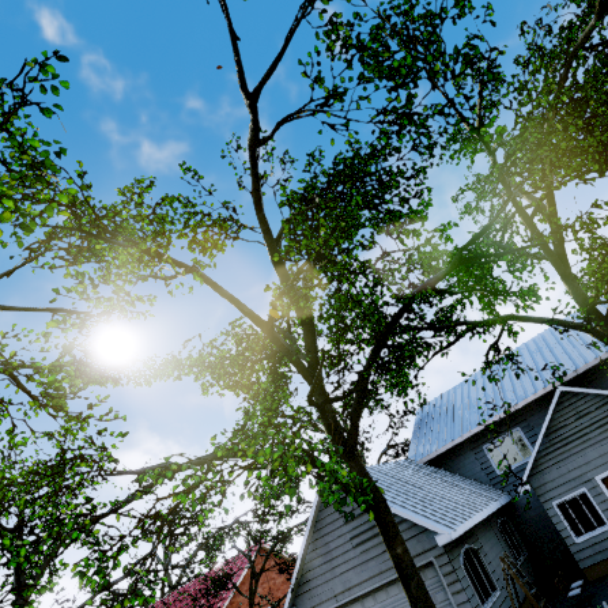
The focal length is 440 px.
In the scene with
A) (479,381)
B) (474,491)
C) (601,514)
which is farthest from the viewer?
(479,381)

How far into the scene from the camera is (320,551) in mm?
15795

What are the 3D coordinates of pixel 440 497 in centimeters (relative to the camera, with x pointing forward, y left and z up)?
(1652, -524, -723)

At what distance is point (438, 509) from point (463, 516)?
837mm

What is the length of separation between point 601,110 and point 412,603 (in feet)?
33.5

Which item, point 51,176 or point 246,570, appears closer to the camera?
point 51,176

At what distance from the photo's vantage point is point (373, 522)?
14829mm

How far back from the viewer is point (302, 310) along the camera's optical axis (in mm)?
11654

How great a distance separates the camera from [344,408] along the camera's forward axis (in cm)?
3249

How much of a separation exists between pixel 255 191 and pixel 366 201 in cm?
342

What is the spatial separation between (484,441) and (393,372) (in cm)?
1373

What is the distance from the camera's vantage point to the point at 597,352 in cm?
1805

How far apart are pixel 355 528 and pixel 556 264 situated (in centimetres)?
1090

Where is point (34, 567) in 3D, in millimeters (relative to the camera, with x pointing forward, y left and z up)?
(9926, 5434, -5359)

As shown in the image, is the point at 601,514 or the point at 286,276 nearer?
the point at 286,276

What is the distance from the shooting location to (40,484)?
11144 mm

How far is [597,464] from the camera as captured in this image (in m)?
15.2

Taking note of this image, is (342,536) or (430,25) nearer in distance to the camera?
(430,25)

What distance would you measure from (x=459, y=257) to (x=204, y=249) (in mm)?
6686

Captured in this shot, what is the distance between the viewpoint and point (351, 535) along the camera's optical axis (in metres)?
15.2

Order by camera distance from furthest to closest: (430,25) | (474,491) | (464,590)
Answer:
(474,491), (464,590), (430,25)

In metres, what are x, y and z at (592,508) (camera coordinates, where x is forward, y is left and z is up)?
(15.15, -10.40, -7.27)

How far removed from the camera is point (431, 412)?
2567cm
